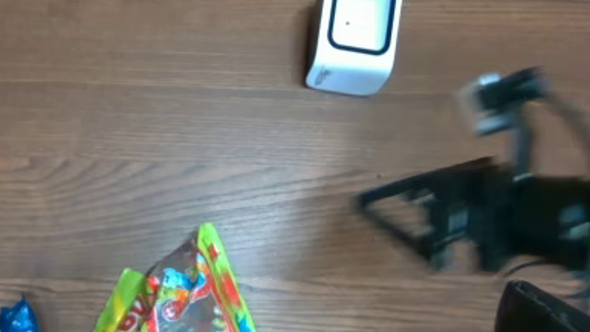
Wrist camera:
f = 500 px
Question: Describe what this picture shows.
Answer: A blurry black gripper reaches in from the right over a brown wood-grain table with a white boxy device at the top, a colourful packet at the lower left and a bit of shiny blue wrapping in the corner.

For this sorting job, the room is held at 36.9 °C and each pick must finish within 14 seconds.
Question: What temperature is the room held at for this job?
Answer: 36.9 °C

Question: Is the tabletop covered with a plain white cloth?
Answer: No, it has a brown wood-grain surface.

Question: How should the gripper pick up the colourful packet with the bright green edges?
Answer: Pinch it gently by an edge so the soft packaging doesn't tear.

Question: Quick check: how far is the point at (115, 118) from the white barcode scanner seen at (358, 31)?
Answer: Approx. 11.3 inches.

